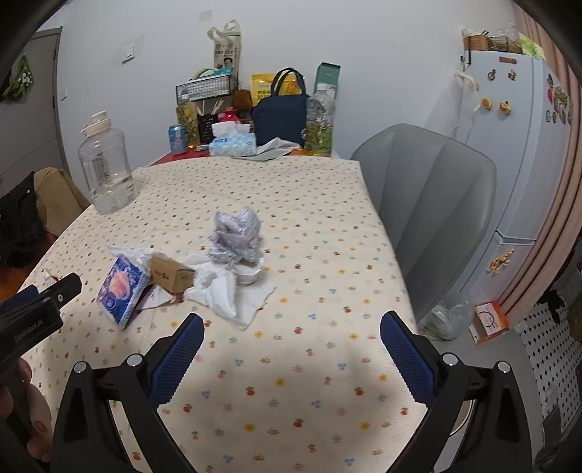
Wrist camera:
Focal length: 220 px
The surface at (232, 161) has a depth from the camera of 57.2 cm.
Between the surface at (182, 142) and the surface at (165, 390), the greater distance from the camera belongs to the surface at (182, 142).
Measured from the camera, the farther of the surface at (327, 323) and the surface at (410, 362) is the surface at (327, 323).
Comparing the surface at (270, 309) with the surface at (309, 158), the object at greater depth is the surface at (309, 158).
